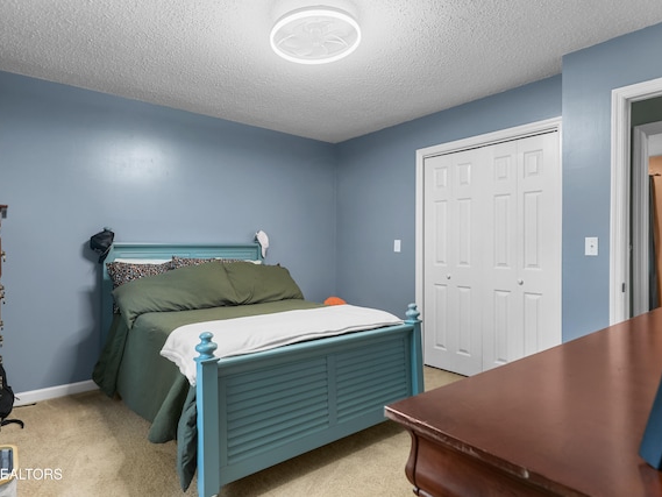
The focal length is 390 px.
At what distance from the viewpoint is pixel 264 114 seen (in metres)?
3.66

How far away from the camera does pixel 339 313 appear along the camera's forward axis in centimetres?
245

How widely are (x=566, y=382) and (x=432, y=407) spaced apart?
0.92 feet

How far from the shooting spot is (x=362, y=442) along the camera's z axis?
7.60 ft

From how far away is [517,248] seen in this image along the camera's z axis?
10.2ft

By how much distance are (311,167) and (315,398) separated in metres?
3.00

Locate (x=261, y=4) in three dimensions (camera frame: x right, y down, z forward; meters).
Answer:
(-0.35, -1.24, 1.98)

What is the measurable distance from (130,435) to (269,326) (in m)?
1.18

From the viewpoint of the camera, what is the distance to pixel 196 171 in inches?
143

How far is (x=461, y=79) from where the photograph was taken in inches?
114

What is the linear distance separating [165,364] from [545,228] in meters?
2.73

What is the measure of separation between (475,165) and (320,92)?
1.44 meters

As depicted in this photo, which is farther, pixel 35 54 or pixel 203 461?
pixel 35 54

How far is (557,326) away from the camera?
2.88m

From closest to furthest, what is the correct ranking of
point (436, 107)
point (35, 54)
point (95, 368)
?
point (35, 54) < point (95, 368) < point (436, 107)

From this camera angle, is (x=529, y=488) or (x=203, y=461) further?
(x=203, y=461)

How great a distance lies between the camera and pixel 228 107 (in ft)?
11.4

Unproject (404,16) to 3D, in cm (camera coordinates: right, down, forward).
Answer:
(39, -124, 210)

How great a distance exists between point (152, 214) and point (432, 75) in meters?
2.52

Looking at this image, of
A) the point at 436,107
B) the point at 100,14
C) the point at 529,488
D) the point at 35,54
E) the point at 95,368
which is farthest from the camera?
the point at 436,107

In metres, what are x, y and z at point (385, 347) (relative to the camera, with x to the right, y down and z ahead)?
(0.33, 0.59, 2.34)

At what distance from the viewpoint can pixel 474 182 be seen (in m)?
3.37
